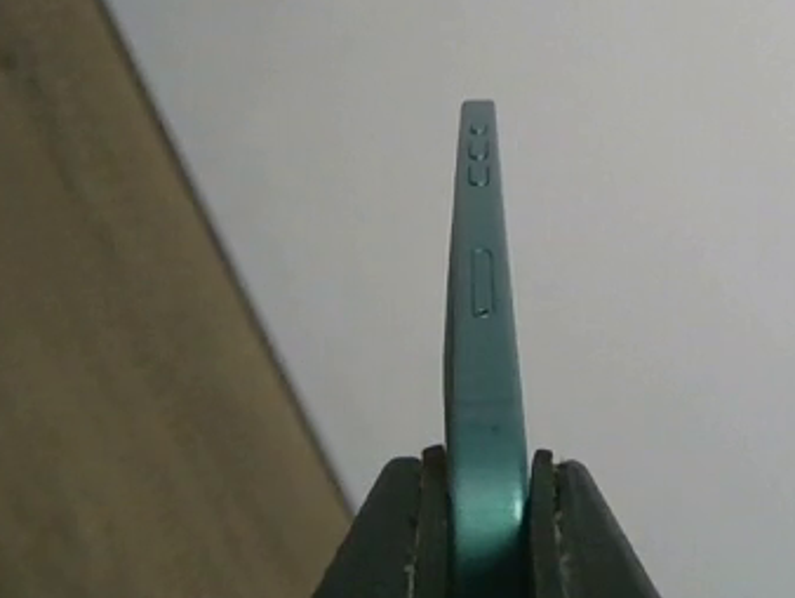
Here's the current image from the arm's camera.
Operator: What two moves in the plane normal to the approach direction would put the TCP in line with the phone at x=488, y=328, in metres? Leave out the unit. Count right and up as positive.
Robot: [-0.002, 0.012]
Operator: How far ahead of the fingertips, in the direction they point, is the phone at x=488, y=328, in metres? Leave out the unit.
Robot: 0.018
